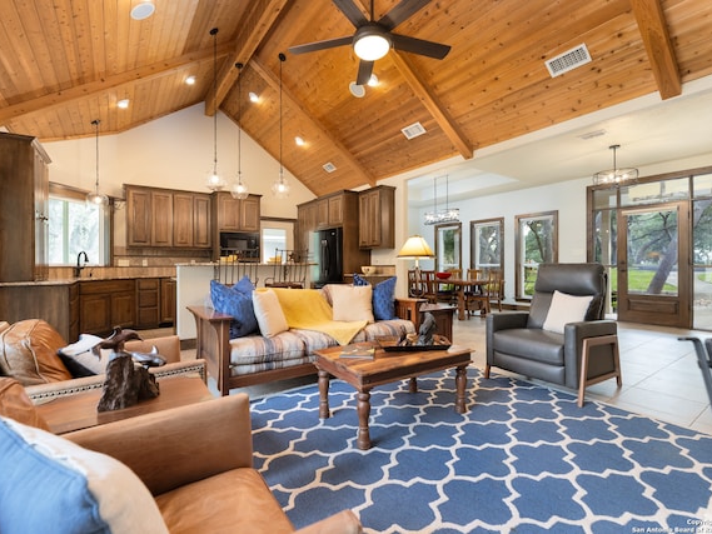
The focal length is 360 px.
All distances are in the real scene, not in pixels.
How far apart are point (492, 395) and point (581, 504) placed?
4.13ft

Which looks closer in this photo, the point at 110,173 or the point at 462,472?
the point at 462,472

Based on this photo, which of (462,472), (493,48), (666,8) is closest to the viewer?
(462,472)

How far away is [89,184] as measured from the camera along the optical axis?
5723 mm

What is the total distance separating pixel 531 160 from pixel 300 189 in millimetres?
4702

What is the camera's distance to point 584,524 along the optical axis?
1.50m

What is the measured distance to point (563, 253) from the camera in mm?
7477

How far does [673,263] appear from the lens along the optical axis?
20.1 ft

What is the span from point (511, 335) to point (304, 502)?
7.35 feet

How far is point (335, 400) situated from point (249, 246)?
507 cm

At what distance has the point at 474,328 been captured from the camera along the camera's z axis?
577 cm

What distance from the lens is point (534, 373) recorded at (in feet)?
9.77

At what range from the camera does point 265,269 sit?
494cm

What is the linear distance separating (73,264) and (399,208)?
5.53 meters

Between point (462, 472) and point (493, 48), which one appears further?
point (493, 48)

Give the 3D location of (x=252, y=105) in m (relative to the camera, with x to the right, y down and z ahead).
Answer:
(-2.00, -3.09, 6.76)

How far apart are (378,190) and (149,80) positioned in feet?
12.8

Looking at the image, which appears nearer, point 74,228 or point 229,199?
point 74,228

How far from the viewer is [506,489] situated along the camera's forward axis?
172 cm

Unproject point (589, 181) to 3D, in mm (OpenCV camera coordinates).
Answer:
(4424, -1616, 7027)

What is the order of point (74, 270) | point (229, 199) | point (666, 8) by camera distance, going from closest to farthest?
point (666, 8)
point (74, 270)
point (229, 199)

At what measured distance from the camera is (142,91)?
5113 millimetres

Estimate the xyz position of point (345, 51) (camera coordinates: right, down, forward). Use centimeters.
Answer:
(-14, -285, 475)
